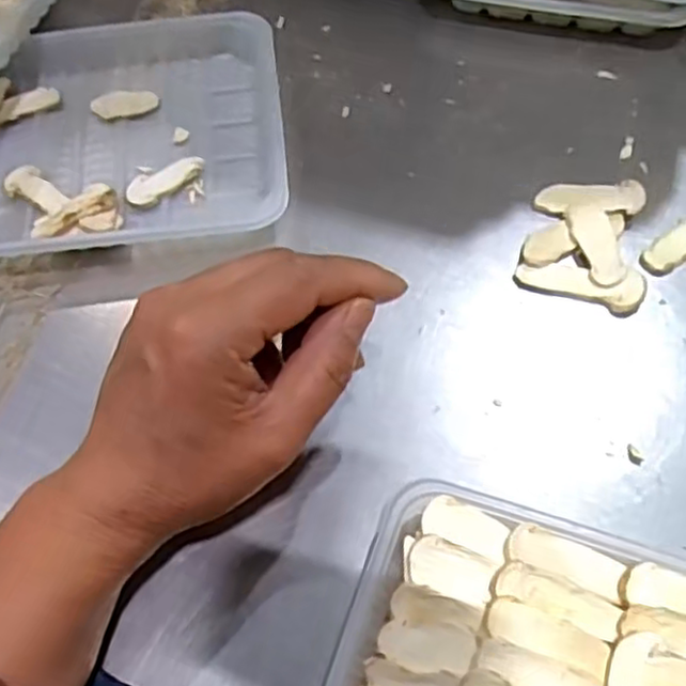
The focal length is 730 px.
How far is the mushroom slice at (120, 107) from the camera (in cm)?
43.3
